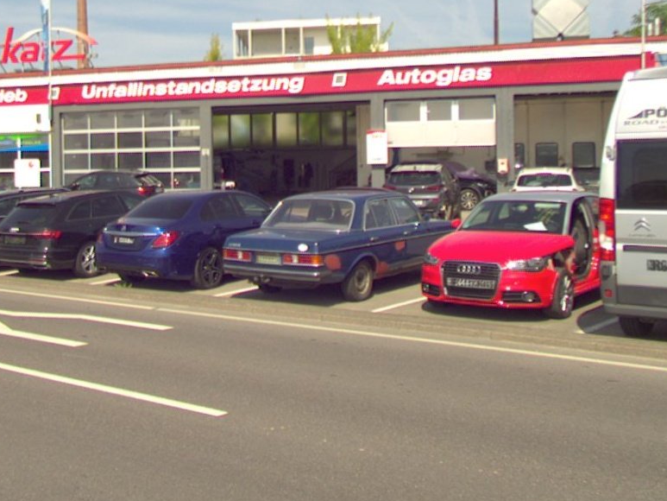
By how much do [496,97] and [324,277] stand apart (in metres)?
17.0

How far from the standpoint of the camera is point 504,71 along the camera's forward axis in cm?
2651

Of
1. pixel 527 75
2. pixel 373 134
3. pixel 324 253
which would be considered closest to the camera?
pixel 324 253

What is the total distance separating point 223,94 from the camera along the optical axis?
2799 cm

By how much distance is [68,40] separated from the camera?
115 feet

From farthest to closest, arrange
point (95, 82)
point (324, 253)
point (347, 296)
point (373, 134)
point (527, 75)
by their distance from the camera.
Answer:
point (373, 134), point (95, 82), point (527, 75), point (347, 296), point (324, 253)

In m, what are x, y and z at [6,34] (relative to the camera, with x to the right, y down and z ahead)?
(-14.26, -9.15, 35.46)

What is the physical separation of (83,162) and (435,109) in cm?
1338

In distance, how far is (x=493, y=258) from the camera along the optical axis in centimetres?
1047

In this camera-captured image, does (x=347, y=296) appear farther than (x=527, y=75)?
No

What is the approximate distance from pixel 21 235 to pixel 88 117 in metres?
19.3

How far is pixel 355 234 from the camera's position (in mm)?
11756

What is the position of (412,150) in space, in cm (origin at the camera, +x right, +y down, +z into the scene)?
(287, -366, 3318)

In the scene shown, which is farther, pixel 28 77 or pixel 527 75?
pixel 28 77

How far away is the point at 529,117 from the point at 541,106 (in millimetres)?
567

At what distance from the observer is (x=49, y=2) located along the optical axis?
28.7 meters

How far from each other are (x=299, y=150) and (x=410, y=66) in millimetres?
19395

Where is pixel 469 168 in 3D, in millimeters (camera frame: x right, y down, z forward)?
(4225, -2554, 28405)

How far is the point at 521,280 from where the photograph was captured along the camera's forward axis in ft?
33.9

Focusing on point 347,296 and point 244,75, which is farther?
point 244,75

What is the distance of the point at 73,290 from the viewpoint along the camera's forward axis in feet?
40.8

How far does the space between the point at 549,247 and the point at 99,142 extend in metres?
25.7

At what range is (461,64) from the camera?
2668 cm
